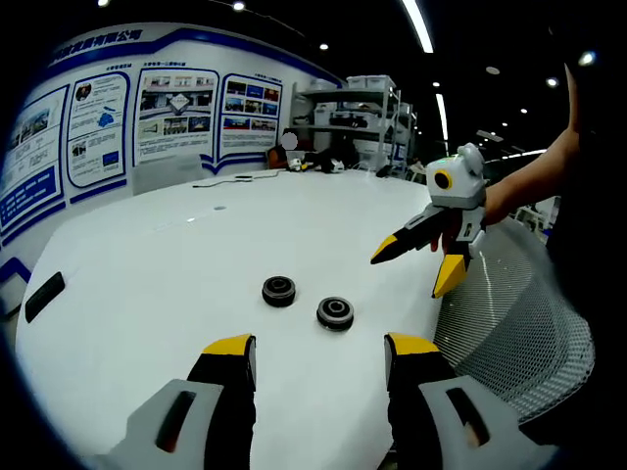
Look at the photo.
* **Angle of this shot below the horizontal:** 25°
